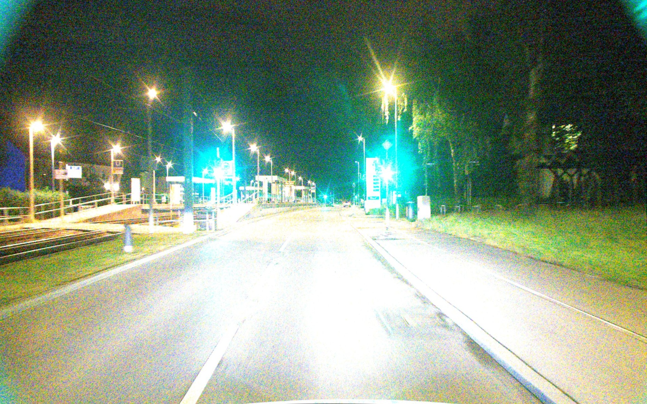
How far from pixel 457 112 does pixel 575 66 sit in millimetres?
16052

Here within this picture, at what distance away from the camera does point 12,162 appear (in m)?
63.4

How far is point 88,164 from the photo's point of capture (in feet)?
261

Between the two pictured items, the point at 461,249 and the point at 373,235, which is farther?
the point at 373,235

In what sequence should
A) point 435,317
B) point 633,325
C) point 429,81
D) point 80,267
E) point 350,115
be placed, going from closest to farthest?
1. point 633,325
2. point 435,317
3. point 80,267
4. point 429,81
5. point 350,115

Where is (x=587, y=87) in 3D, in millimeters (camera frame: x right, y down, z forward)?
(10022, -4140, 21113)

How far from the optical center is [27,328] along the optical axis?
605cm

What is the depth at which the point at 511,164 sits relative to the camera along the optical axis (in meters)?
52.2

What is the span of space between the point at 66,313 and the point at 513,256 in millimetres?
9402

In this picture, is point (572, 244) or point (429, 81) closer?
point (572, 244)

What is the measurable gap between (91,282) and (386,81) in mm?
29082

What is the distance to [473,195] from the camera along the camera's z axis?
52.4m

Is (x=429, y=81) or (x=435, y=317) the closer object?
(x=435, y=317)

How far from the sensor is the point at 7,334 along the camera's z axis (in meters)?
5.74

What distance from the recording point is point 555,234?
38.3 feet

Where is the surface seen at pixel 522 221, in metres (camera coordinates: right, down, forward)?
(5.07, 0.56, 14.28)

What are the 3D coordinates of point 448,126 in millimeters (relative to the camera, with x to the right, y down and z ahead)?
(7078, -4060, 32175)

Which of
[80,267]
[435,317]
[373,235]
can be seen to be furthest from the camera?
[373,235]

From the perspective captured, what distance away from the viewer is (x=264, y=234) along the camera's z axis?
21.0m

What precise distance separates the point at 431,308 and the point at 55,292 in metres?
5.34

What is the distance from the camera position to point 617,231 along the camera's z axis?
10956 millimetres

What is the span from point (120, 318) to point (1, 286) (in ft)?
8.10

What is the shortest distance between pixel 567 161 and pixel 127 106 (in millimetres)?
19823
